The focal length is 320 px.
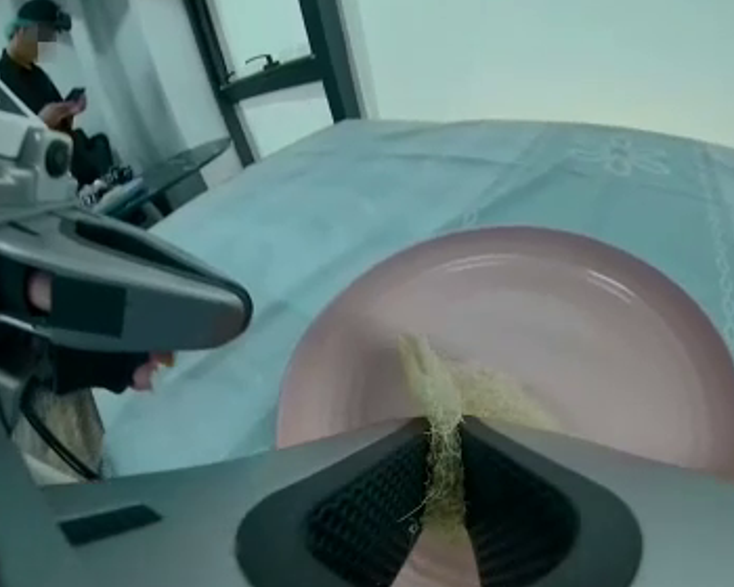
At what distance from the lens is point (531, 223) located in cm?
27.6

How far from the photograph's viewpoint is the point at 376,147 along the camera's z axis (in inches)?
22.44

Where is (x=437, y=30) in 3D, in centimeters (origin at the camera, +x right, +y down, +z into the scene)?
(17.2, -79.2, 75.1)

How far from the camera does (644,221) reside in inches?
8.90

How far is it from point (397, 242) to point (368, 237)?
0.124 feet

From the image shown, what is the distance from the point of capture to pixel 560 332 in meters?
0.18

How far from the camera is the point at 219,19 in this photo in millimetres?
1275

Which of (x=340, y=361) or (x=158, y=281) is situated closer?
(x=158, y=281)

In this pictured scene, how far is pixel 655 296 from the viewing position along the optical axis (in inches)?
5.87

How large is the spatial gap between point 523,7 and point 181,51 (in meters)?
1.67

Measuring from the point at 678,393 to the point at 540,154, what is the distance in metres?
0.39

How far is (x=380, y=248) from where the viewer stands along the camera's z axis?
12.43 inches

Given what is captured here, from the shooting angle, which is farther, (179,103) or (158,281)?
(179,103)

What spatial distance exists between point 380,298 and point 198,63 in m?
1.94

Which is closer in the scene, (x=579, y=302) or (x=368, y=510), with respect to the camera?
(x=368, y=510)

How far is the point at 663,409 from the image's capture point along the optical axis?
0.385 feet

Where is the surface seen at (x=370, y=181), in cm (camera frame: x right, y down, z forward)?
(0.1, -16.5, 45.2)

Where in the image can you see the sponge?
[443,407]
